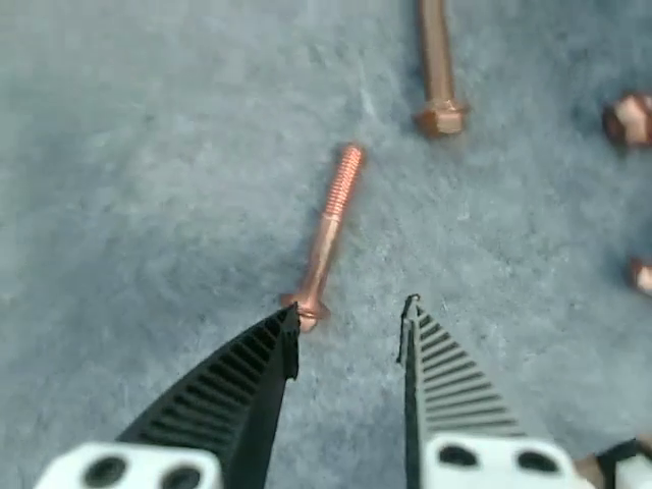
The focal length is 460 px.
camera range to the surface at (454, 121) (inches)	6.1
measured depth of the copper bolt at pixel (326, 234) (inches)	6.9
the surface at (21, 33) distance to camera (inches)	7.9
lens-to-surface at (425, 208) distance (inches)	6.9
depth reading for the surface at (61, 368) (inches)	8.8
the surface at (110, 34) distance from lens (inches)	7.6
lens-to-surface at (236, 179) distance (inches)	7.5
